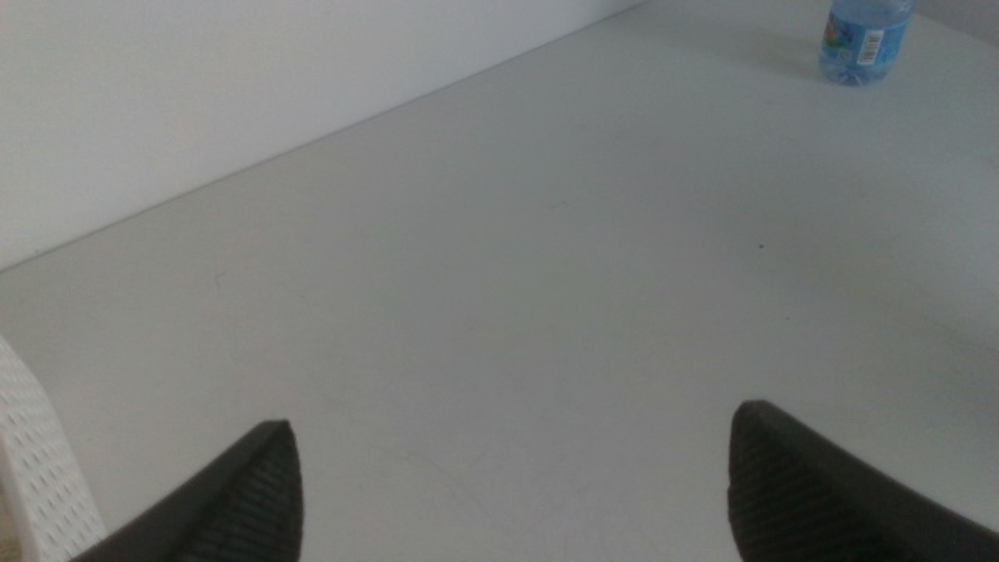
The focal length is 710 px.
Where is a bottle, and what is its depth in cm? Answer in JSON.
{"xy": [868, 22], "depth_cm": 60.3}
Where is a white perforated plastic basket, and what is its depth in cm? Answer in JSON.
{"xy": [47, 492], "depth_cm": 36.7}
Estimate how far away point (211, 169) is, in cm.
64.9
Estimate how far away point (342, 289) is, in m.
0.548
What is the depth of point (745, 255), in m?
0.525
